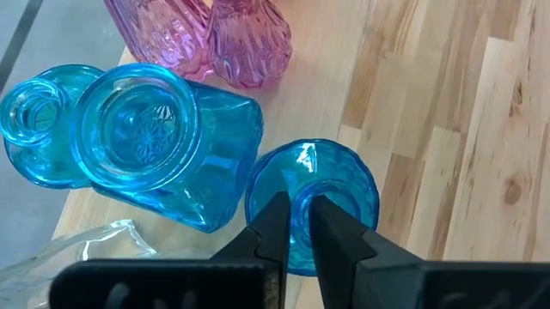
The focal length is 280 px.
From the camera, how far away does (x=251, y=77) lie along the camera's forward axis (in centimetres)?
19.1

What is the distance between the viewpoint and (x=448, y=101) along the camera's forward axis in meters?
0.365

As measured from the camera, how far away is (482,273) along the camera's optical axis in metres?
0.036

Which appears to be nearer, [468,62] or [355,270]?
[355,270]

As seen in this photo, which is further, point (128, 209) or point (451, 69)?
point (451, 69)

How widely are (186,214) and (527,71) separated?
18.30 inches

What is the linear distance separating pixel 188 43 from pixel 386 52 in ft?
0.955

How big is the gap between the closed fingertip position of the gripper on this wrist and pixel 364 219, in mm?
25

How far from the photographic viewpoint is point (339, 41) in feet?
0.758

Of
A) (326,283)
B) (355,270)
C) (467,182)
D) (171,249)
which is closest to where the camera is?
(355,270)

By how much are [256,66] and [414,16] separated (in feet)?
1.057

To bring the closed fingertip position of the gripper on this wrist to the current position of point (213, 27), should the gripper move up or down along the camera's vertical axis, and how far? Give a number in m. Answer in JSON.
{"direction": "up", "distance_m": 0.097}

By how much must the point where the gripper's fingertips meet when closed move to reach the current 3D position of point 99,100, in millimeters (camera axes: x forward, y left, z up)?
(14, 90, 44)

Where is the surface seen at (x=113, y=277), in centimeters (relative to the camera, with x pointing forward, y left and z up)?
(3.5, 2.1, -1.5)

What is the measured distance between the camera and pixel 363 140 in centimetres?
36.4

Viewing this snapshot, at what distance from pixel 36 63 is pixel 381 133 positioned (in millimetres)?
1699

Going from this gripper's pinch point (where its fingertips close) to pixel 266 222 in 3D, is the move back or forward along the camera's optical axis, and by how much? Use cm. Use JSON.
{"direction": "back", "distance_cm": 3.1}

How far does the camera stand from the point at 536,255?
329 mm

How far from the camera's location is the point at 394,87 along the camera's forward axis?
37.3cm

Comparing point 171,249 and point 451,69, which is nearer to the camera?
point 171,249

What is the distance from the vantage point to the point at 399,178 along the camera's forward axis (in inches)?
13.90

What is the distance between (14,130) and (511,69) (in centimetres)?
50.9

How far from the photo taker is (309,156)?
11.6 cm

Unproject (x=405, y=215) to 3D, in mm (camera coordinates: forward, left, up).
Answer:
(345, -160, -72)

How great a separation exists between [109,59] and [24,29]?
1.655 feet

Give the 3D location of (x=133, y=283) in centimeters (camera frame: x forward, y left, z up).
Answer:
(3.5, 1.8, -1.6)

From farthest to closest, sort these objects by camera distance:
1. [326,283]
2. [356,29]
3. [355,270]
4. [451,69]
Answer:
[451,69], [356,29], [326,283], [355,270]
